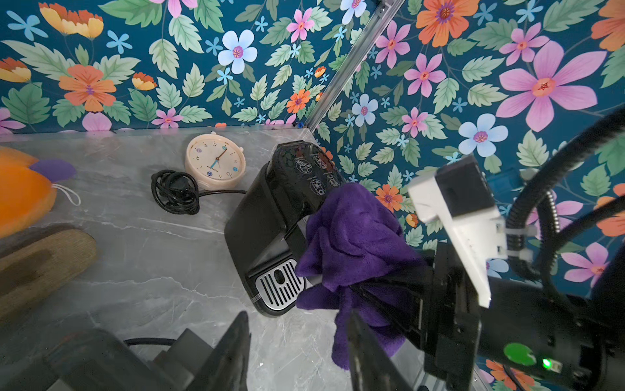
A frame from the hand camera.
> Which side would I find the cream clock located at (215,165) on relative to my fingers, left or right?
Left.
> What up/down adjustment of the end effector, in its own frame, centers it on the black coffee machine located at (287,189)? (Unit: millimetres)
Down: 36 mm.
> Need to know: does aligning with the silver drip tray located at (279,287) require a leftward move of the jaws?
Yes.
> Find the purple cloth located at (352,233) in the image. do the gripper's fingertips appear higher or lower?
Lower.
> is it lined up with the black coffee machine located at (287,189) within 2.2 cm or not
No.
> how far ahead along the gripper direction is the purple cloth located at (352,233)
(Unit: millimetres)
Roughly 101 mm.
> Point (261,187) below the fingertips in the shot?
No.
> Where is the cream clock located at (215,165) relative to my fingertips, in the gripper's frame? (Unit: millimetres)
Left: 188 mm, down: 69 mm, forward: 390 mm.
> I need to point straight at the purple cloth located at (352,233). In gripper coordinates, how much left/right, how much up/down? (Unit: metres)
Right: 0.045 m, down: 0.029 m.
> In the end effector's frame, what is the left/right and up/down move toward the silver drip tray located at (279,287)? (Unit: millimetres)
Left: 44 mm, down: 246 mm.
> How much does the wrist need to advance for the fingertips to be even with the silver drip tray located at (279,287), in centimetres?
Roughly 23.7 cm.
